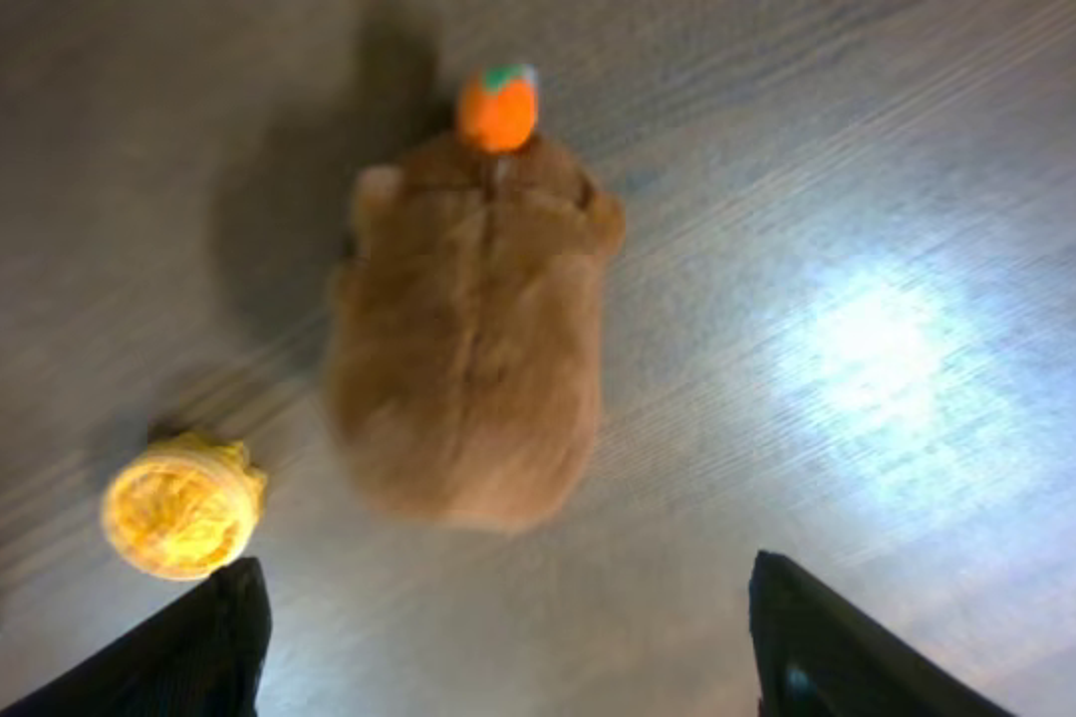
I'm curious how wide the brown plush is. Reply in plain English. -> About 7.0 centimetres across.
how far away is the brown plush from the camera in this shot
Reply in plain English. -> 15.1 centimetres, roughly.
